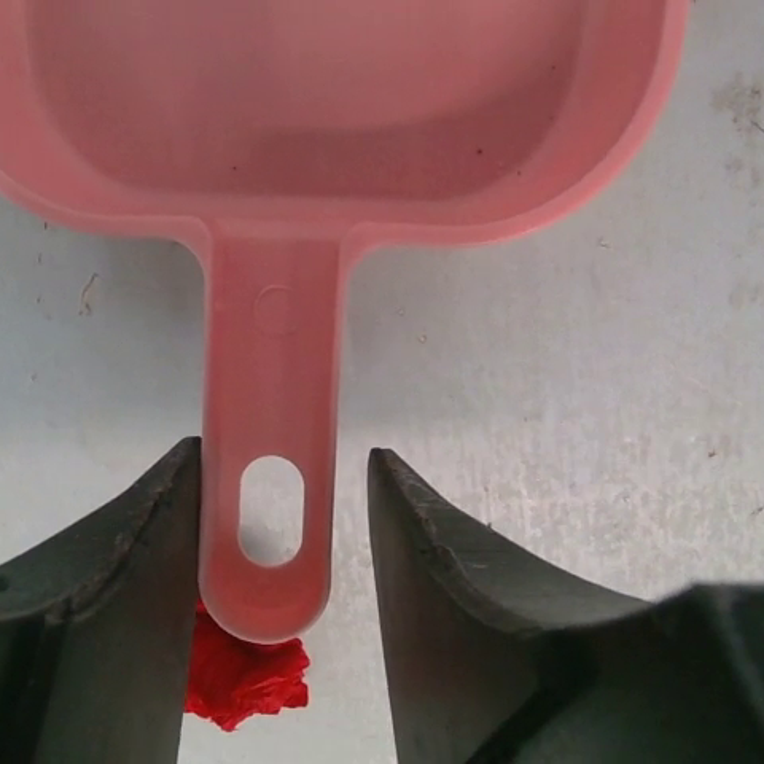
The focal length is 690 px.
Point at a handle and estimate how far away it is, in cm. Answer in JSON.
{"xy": [274, 277], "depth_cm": 12.7}
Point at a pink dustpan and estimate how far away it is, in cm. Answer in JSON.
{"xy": [288, 134], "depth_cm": 15.3}
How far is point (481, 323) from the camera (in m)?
0.16
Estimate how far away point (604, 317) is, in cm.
15.9
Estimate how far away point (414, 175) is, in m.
0.15
